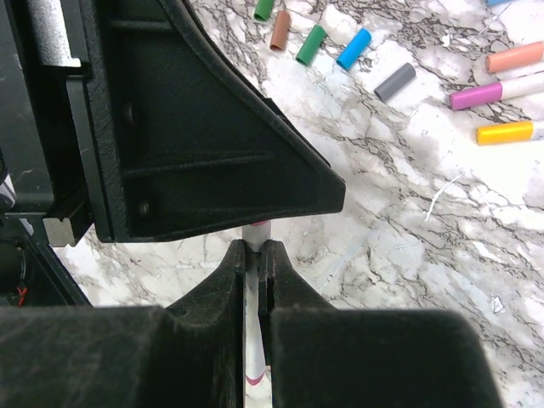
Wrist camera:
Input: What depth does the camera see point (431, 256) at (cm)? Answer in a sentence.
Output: From where the picture was taken, point (431, 256) is about 24.2 cm away.
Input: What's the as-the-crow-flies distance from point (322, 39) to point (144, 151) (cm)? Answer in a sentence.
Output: The actual distance between point (322, 39) and point (144, 151) is close to 22.3 cm.
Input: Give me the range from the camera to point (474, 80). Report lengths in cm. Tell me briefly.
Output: Point (474, 80) appears at a camera distance of 23.6 cm.
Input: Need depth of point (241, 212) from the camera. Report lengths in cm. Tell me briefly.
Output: The depth of point (241, 212) is 12.0 cm.
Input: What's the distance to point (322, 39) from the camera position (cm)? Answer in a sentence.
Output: From the viewpoint of this photo, point (322, 39) is 27.5 cm away.
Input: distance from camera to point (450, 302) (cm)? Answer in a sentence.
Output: As far as I can tell, point (450, 302) is 23.6 cm from the camera.
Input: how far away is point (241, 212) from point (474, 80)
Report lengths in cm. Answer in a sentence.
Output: The actual distance between point (474, 80) and point (241, 212) is close to 21.5 cm.
